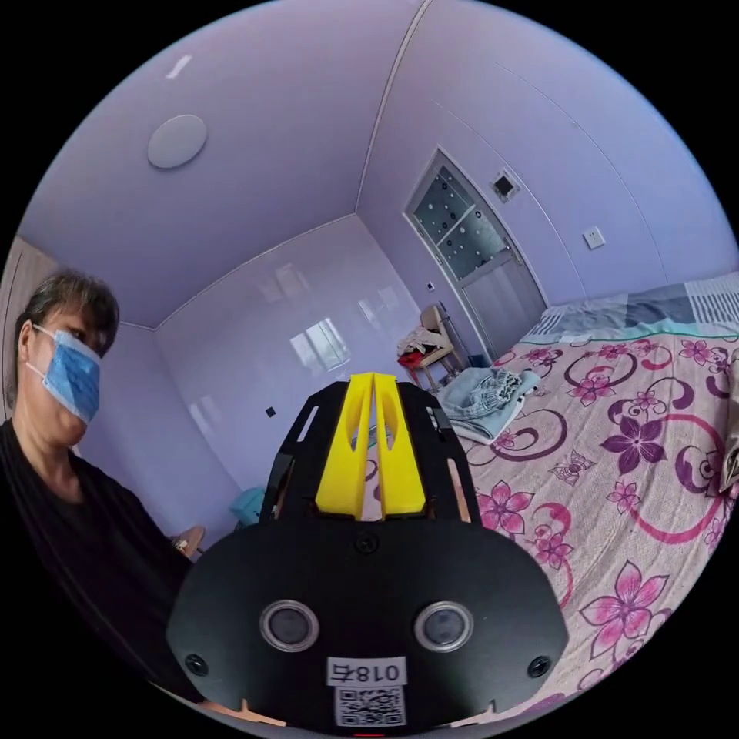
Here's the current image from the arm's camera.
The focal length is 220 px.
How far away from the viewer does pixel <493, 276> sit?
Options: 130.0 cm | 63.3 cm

130.0 cm

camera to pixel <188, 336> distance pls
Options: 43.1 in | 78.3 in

78.3 in

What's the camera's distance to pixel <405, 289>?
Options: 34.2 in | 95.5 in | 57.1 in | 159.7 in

95.5 in

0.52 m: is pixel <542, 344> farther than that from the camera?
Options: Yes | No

Yes

